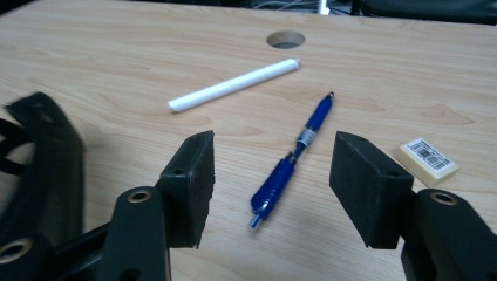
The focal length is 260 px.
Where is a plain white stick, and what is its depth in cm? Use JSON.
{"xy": [233, 86], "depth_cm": 25.5}
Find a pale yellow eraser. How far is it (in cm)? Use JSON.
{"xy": [426, 162], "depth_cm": 17.1}
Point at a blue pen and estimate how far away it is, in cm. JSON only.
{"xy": [293, 160], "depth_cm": 18.5}
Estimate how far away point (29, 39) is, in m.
0.40
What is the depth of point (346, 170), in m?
0.09
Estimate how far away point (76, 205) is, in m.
0.13
